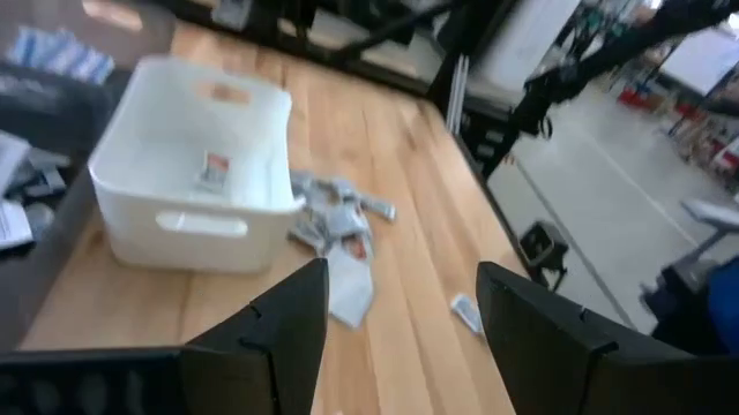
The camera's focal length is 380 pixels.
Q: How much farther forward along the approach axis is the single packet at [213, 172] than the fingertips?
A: about 8.5 in
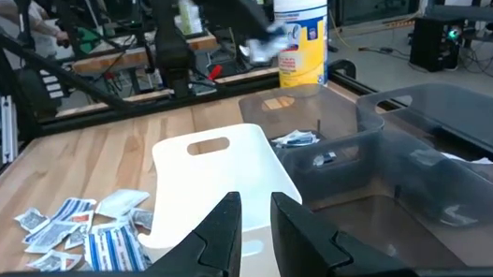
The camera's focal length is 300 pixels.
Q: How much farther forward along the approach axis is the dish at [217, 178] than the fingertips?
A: about 11.3 in
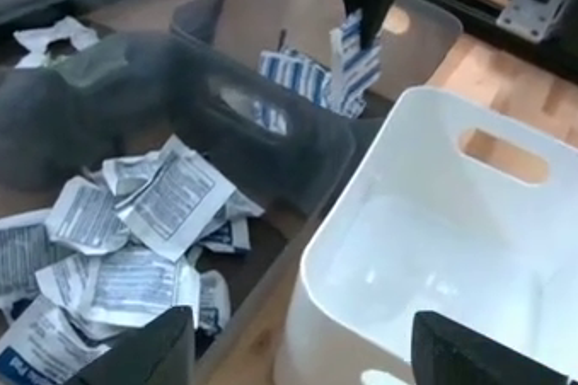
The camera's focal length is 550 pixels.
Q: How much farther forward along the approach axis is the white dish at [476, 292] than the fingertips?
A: about 8.9 in
